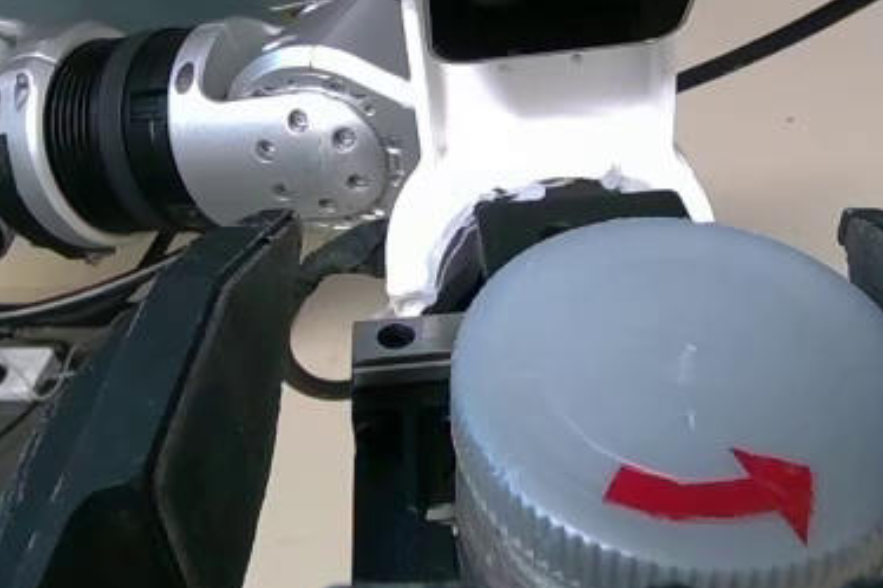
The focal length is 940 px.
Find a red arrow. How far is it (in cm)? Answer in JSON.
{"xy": [709, 494], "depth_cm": 9.2}
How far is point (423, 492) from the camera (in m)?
0.14
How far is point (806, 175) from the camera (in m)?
0.46
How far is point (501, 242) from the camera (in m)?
0.17
